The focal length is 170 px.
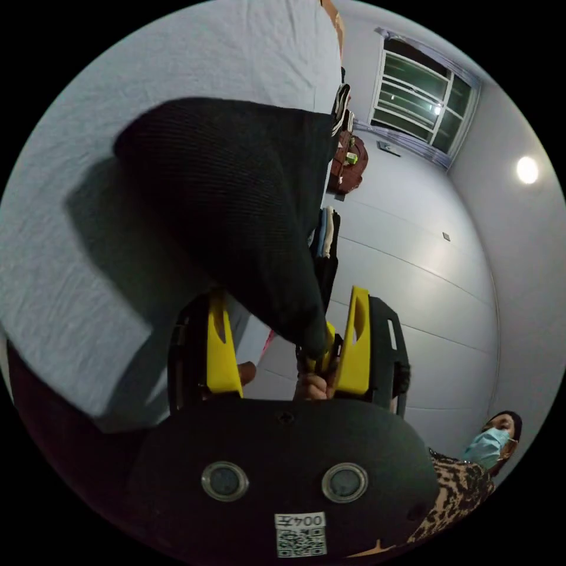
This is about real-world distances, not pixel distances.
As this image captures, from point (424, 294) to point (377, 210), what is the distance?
34.35 inches

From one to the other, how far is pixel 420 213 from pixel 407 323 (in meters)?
1.259

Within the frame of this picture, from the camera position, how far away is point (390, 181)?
1.496 meters

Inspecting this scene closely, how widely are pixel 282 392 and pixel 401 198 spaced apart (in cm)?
211.3

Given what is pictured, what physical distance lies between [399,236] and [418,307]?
63.8cm

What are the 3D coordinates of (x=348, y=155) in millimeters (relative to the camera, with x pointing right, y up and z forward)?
(753, 1616, 1534)

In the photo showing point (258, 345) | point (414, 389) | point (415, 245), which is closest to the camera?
point (258, 345)

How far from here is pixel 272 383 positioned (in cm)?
86.6

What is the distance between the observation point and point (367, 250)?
1180 mm

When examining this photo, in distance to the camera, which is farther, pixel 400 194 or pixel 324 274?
pixel 400 194

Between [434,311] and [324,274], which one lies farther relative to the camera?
[434,311]

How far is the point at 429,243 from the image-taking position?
118.7cm

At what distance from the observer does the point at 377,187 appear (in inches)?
57.27

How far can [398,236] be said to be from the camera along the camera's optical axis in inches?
48.20

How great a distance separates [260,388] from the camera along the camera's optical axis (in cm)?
85.6

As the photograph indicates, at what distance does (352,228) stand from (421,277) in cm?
70.6

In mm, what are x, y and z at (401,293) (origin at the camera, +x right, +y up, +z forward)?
(852, -29, 1047)

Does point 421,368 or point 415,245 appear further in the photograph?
point 415,245

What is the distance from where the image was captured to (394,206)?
1.350 m

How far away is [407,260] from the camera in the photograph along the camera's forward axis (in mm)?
1134

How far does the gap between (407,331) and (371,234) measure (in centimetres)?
81.4

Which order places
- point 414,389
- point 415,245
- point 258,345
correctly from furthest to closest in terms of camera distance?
1. point 415,245
2. point 414,389
3. point 258,345

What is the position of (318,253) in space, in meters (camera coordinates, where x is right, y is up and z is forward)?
(0.150, 0.167, 0.750)
